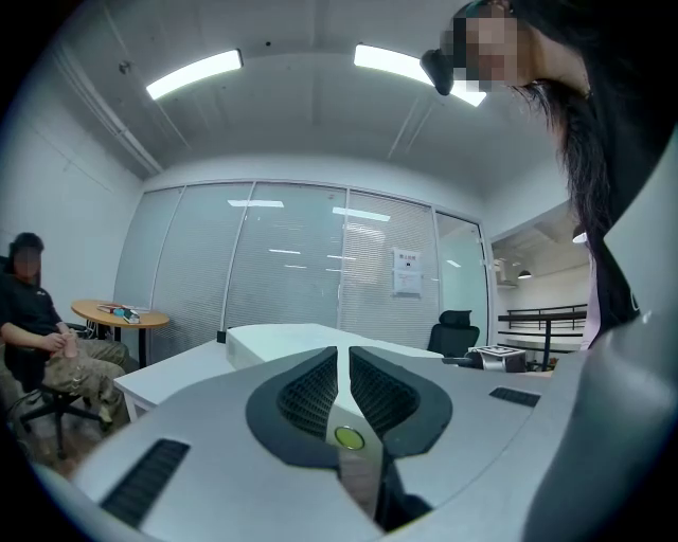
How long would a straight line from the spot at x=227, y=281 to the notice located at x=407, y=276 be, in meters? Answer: Roughly 1.739 m in a straight line.
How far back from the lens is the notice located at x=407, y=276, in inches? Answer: Looks like 60.2 in.
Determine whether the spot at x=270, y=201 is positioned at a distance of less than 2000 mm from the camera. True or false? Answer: true
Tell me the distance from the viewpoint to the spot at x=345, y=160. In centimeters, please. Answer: 172.8 cm, roughly.
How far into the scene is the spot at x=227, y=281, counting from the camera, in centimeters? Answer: About 131.6 cm.
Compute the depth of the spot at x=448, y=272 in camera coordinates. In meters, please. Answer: About 1.622 m.
